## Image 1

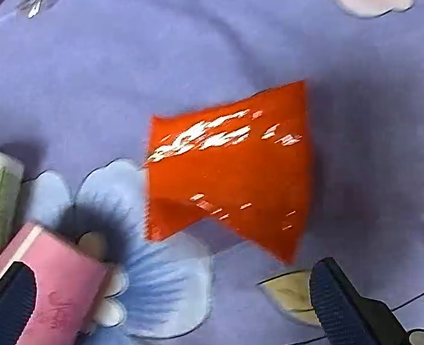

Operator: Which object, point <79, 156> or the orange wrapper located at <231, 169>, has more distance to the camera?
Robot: point <79, 156>
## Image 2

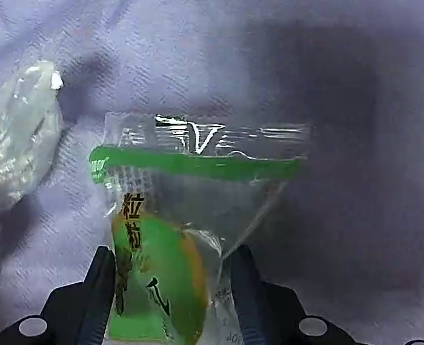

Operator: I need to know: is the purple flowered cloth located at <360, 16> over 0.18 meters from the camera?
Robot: No
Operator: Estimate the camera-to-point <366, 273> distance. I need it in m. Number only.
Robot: 0.123
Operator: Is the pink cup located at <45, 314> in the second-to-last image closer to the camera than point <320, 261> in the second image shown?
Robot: No
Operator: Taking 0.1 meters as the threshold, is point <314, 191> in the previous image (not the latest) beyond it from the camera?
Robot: Yes
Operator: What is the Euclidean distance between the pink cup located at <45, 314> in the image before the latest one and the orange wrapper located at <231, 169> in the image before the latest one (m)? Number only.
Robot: 0.117
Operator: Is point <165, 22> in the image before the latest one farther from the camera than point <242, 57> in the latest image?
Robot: Yes
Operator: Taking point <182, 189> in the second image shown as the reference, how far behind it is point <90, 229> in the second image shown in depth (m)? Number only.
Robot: 0.035
